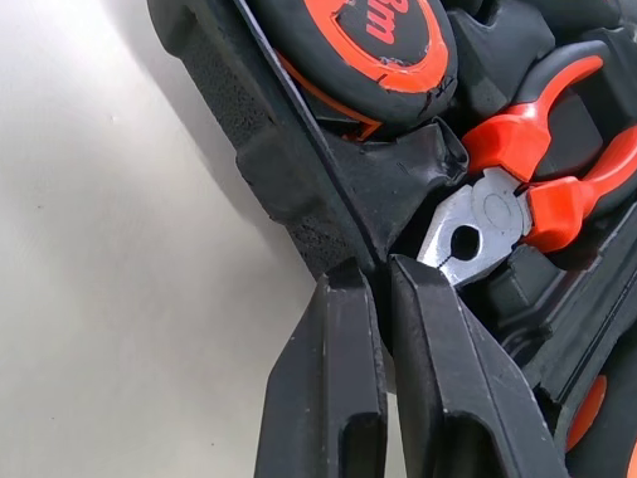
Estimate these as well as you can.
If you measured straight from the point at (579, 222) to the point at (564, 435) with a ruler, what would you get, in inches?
I get 2.3 in.
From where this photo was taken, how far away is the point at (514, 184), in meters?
It's roughly 0.132 m from the lens.
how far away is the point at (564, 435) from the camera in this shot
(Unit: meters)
About 0.114 m.
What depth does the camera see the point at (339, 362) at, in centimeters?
6.6 cm from the camera.
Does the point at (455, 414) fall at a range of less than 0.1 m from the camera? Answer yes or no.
Yes
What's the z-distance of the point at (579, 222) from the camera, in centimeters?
It's roughly 13.6 cm from the lens.
